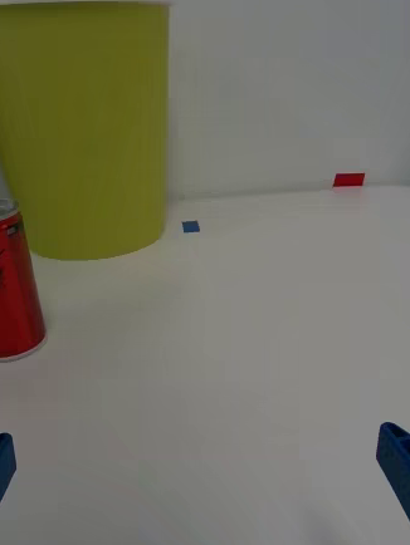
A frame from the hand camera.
### How much farther away does the point at x=113, y=264 sit than the point at x=111, y=456, in centimeters? Number only.
23

### Which one is more in the foreground, the point at x=72, y=161 or the point at x=228, y=145?
point at x=72, y=161

### The point at x=345, y=138 — depth, in centimeters? Number only.
70

### Which of the point at x=185, y=362 and the point at x=299, y=541 is at the front, depth-wise?
point at x=299, y=541

### Work out how far the point at x=185, y=362 is from the point at x=299, y=541. Answer in centimeters. Number only.
15

### how far is it the point at x=111, y=456 to the point at x=113, y=264
Answer in centimeters. Number only.
26

